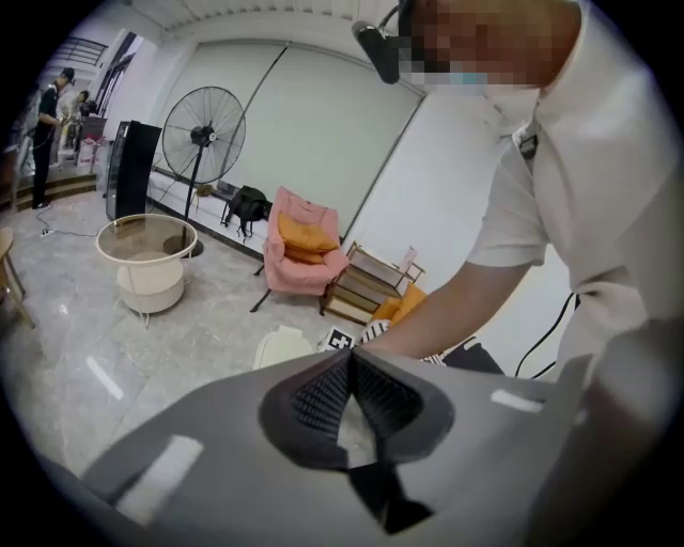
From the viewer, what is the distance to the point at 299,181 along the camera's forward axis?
1591 mm

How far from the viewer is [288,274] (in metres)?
1.046

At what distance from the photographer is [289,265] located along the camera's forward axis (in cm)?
107.1

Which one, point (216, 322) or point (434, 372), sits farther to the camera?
point (216, 322)

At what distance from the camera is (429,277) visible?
5.728 ft

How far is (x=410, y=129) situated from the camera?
1242 mm

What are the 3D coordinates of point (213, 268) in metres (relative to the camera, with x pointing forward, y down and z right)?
(1.245, -0.017, -1.199)

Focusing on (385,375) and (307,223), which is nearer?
(385,375)

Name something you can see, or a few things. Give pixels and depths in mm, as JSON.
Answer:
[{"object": "bin", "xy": [281, 348], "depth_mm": 582}]

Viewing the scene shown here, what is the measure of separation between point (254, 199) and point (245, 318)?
120.1 cm

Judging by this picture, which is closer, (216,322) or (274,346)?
(274,346)

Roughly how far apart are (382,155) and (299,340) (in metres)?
1.859

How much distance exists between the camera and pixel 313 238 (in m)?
1.226

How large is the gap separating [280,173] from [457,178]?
1.924m

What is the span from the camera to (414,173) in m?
1.394

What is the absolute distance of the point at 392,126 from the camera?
53.83 inches

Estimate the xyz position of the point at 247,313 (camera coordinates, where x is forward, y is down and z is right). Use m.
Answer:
(1.072, 0.320, -0.715)

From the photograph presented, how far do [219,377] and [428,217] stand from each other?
6.845 feet
